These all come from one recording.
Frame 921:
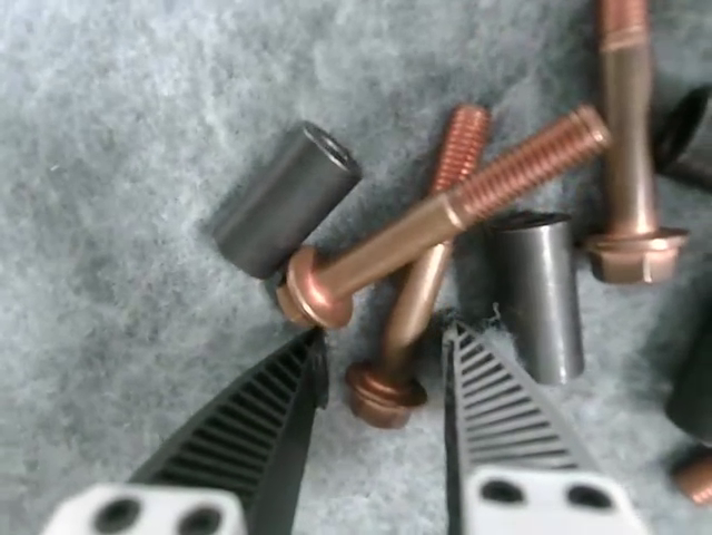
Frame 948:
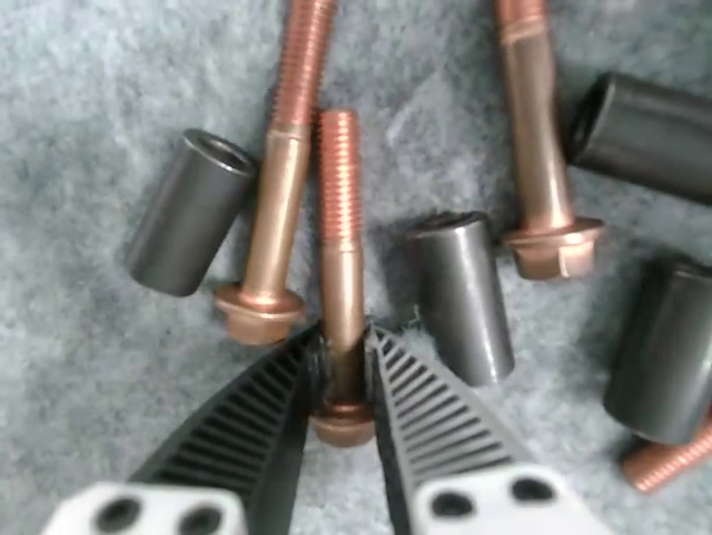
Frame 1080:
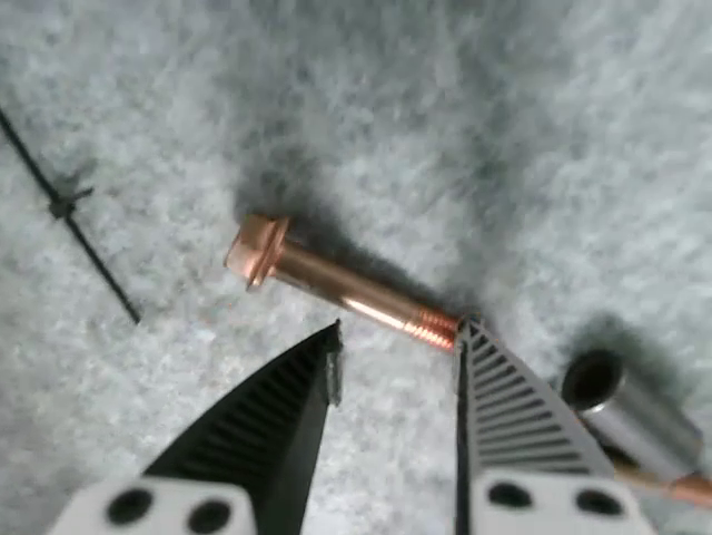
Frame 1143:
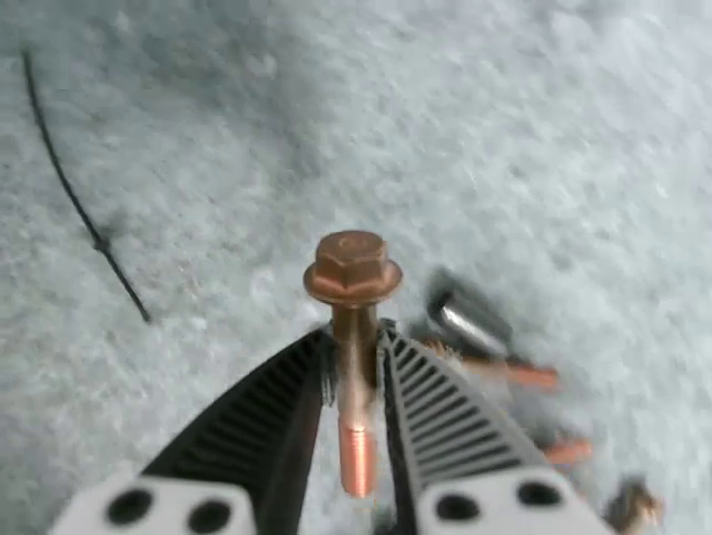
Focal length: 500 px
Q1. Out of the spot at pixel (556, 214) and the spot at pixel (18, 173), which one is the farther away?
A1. The spot at pixel (556, 214)

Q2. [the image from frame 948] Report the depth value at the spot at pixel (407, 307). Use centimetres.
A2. 11.4 centimeters

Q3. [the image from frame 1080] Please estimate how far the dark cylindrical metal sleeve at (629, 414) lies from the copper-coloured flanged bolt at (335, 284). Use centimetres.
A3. 7.3 centimeters

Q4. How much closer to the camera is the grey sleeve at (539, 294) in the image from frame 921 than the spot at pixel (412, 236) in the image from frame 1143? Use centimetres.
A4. 11.8 centimeters

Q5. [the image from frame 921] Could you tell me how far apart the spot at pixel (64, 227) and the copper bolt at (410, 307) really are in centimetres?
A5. 9.1 centimeters

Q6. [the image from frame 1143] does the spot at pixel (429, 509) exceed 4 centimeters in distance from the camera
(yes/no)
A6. Yes

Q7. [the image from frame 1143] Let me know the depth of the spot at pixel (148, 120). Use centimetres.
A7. 18.9 centimeters

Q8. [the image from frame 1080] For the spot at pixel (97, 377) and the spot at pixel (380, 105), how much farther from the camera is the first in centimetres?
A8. 4.3 centimeters

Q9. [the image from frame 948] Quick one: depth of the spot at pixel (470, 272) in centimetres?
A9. 9.7 centimeters

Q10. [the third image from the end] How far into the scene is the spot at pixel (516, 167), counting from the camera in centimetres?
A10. 9.7 centimeters

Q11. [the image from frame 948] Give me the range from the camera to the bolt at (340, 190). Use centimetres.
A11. 10.3 centimeters

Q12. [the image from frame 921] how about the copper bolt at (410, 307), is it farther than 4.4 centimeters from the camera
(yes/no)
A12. Yes

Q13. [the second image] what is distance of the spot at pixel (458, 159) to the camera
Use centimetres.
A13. 10.4 centimeters

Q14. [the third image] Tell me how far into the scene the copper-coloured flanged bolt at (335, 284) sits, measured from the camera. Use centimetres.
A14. 11.7 centimeters

